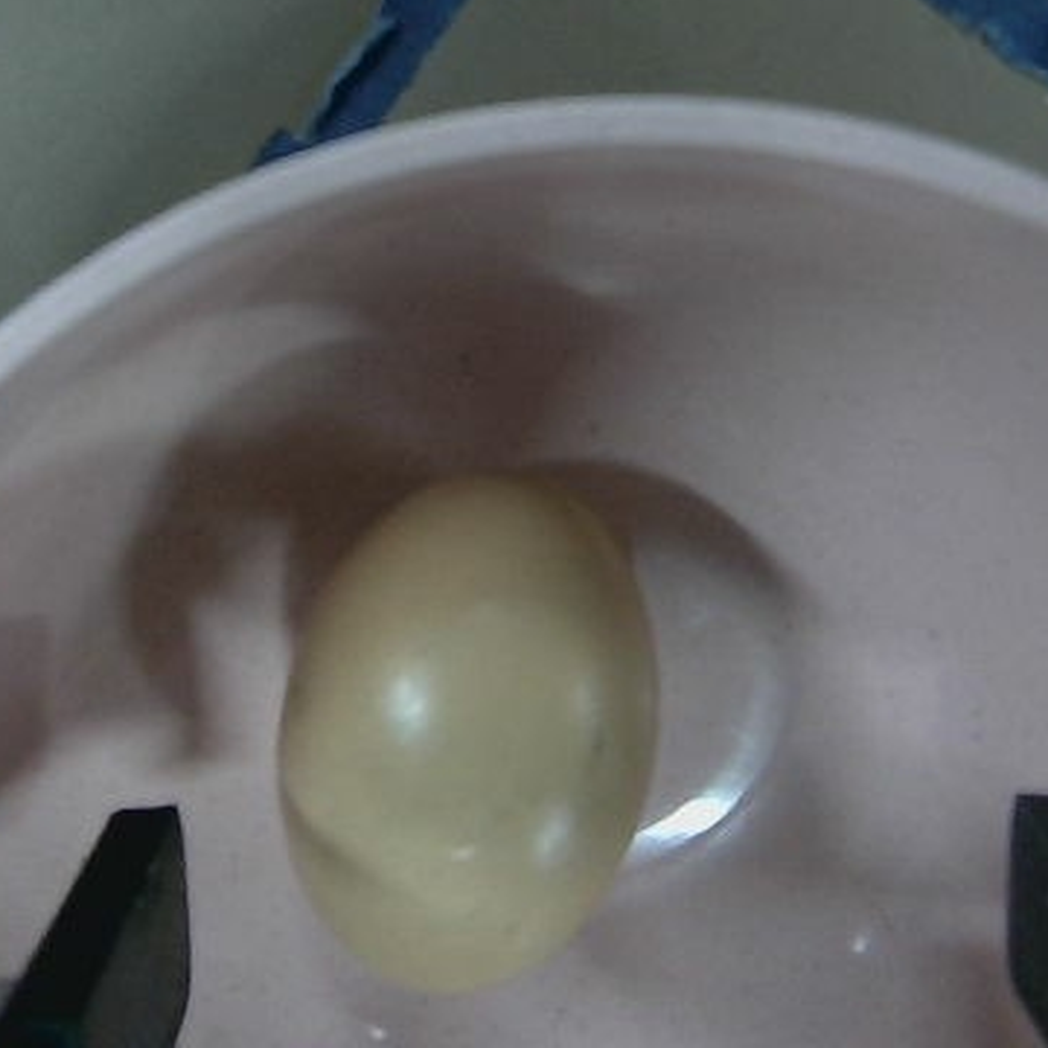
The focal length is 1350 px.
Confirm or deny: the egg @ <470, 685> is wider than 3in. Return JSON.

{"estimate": false}

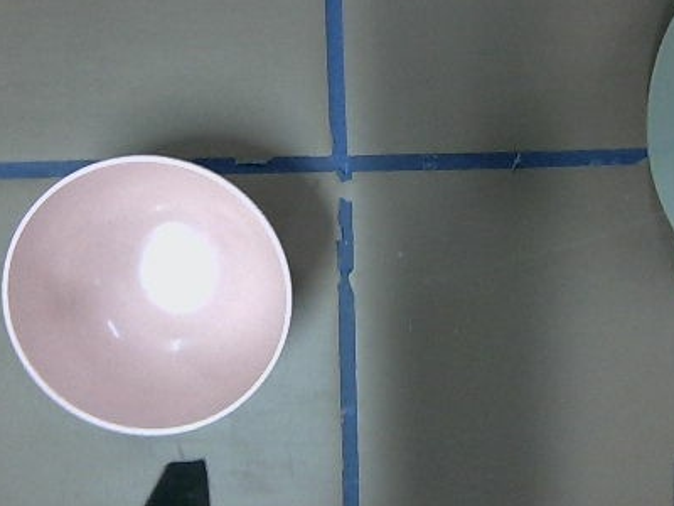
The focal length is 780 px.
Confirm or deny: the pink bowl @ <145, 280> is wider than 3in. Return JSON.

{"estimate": true}

